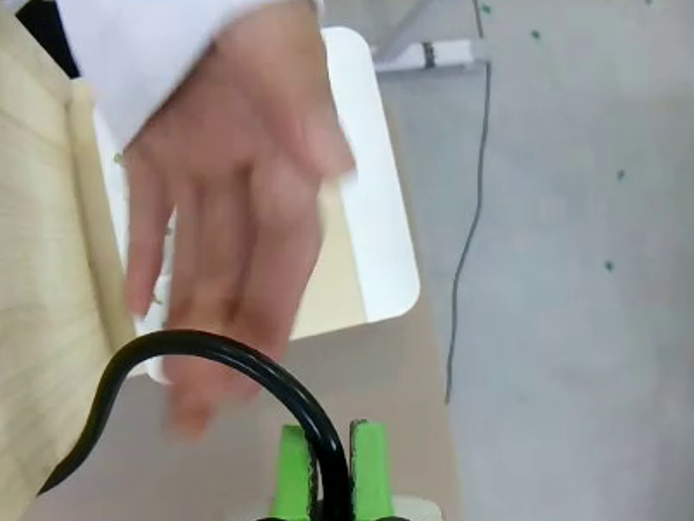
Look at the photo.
Operator: What's the depth of the surface at (591, 393) in this frame? Measure in inches.
Robot: 59.8 in
Operator: What's the camera's distance to the surface at (70, 104)? Measure in inches.
Robot: 14.8 in
Operator: Straight-line distance, the surface at (70, 104) to the surface at (681, 160)? Measure in inches.
Robot: 65.0 in
